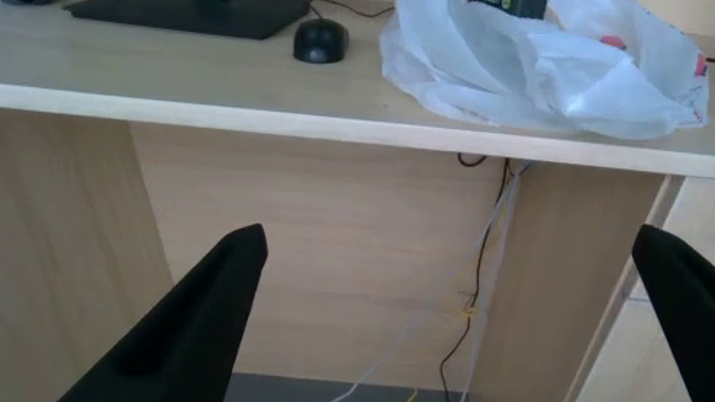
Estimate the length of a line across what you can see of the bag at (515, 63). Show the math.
Actual size: about 29.8 cm
Edge pixels: (382, 63), (707, 63)
Apparent size = 707 - 382 = 325 px
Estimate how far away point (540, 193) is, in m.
0.70
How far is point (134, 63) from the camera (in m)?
0.41
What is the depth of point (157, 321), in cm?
8.9
